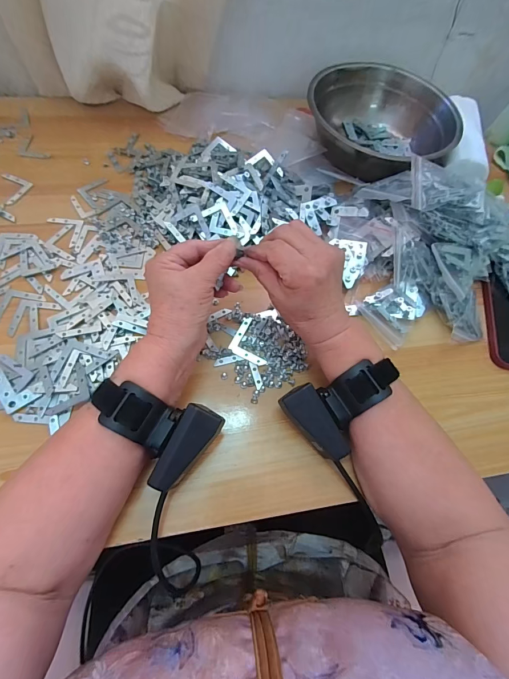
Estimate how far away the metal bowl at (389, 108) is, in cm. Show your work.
Edges: (313, 120), (462, 120)
Real size ≈ 21.4 cm
Size in the image = 462 − 313 = 149 px
Focal length ≈ 330 px
Depth = focal length × real size / size in the image = 330 × 21.4 / 149 = 47.4 cm
